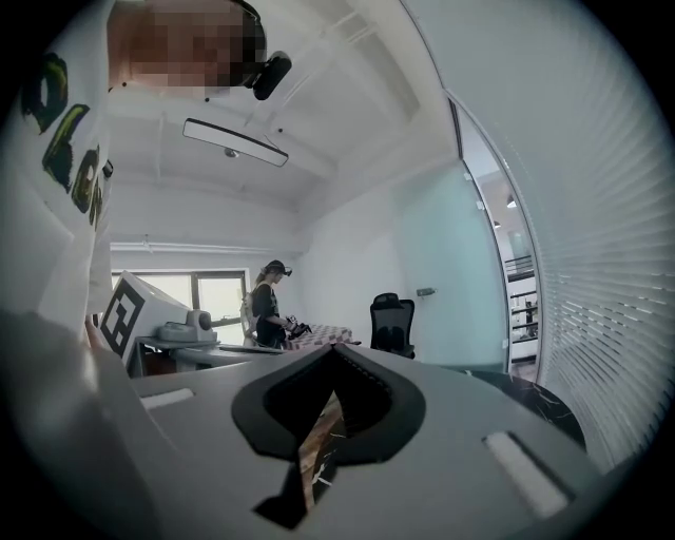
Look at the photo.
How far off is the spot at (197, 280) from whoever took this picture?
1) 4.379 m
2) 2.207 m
2
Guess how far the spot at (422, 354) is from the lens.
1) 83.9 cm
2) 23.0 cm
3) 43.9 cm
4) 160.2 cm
4
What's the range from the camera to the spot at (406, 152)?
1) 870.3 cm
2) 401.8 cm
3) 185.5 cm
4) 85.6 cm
3
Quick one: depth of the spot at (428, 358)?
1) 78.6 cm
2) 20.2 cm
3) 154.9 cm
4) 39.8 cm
3
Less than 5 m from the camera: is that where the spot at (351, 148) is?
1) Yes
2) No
1
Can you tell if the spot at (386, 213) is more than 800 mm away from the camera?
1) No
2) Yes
2
